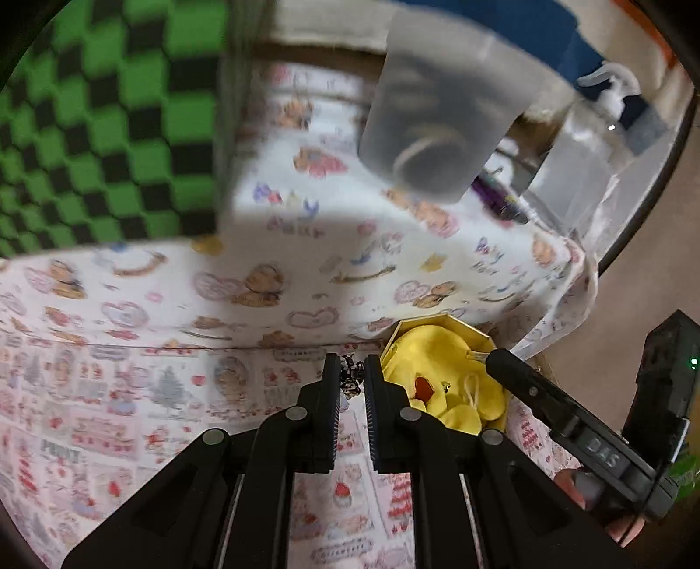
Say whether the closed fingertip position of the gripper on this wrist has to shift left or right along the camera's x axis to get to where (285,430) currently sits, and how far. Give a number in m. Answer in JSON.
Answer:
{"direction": "left", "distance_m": 0.017}

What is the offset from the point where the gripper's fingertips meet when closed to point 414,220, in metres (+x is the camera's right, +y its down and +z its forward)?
(0.035, -0.072, 0.004)

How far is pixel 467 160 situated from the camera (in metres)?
0.129

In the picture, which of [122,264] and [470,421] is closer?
[122,264]

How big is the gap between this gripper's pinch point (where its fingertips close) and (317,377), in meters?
0.089

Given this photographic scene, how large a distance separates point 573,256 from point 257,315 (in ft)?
0.960

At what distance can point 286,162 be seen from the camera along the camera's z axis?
129 millimetres

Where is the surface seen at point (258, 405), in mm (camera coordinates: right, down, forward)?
(-67, 85, 181)

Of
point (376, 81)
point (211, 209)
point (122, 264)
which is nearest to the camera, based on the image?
point (211, 209)

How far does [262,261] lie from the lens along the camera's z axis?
131mm

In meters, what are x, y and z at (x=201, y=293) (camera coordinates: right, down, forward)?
(-0.084, 0.001, 0.137)

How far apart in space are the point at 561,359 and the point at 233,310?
41.6 centimetres

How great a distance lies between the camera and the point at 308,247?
0.436 ft

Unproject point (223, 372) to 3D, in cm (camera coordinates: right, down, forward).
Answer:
(-9.7, 6.2, 18.8)

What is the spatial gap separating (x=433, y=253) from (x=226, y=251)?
4.55 inches

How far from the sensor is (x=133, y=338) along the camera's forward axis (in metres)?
0.161

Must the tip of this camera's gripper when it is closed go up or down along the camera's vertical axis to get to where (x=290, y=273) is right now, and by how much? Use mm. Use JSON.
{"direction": "up", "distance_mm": 45}

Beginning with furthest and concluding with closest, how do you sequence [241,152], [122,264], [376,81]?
1. [376,81]
2. [241,152]
3. [122,264]

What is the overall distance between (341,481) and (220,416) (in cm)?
10.1

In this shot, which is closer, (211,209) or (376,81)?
(211,209)

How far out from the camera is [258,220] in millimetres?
112

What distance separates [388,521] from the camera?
0.475 ft

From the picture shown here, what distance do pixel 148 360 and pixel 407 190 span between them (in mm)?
229

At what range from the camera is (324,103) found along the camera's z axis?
0.537ft

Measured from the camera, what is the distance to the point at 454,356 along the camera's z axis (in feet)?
0.737

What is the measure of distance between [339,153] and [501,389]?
224 millimetres
